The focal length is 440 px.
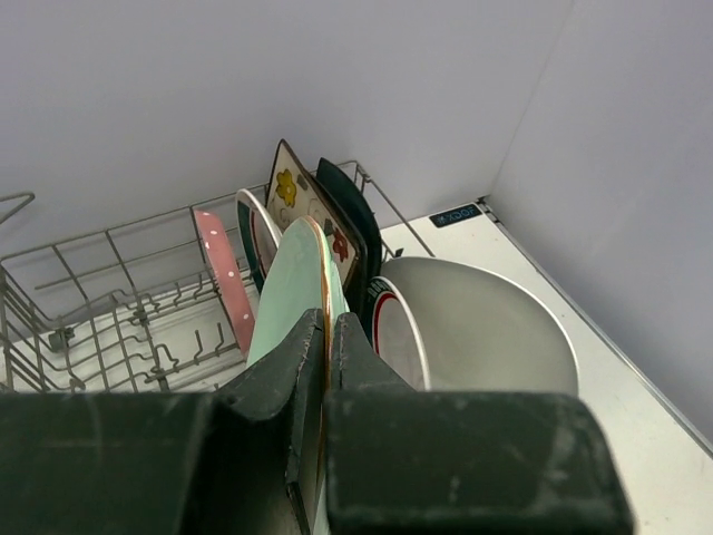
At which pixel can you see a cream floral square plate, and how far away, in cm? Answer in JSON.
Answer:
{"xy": [294, 193], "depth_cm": 56.3}

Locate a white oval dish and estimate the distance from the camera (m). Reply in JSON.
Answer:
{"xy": [484, 334], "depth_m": 0.457}

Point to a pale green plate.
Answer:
(287, 278)

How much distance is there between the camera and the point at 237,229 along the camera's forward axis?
66.3cm

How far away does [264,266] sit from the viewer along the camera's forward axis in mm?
637

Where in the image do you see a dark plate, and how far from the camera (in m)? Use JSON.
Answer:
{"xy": [347, 206], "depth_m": 0.539}

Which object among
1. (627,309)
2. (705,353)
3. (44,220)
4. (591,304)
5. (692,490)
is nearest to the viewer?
(44,220)

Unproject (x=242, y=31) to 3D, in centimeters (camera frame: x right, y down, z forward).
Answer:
(-11.2, -25.3, 45.8)

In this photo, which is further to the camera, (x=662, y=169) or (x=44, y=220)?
(x=662, y=169)

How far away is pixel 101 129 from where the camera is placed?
1.531ft

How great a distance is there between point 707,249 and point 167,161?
2.311ft

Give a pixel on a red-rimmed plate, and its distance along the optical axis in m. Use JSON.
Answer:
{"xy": [397, 326], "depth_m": 0.459}

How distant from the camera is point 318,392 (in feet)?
0.38

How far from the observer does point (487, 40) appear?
0.61 m

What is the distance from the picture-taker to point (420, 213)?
85.2 cm

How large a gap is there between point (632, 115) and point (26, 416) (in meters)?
0.75

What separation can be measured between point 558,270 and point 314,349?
802 millimetres

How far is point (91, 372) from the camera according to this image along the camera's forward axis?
594 millimetres

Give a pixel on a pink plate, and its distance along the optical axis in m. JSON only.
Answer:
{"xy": [217, 273], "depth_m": 0.457}

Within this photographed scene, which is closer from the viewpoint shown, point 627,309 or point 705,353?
point 705,353

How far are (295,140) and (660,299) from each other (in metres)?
0.58

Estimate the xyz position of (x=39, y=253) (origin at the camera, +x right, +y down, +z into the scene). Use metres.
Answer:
(-0.385, -0.023, 0.540)

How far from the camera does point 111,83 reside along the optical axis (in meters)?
0.44
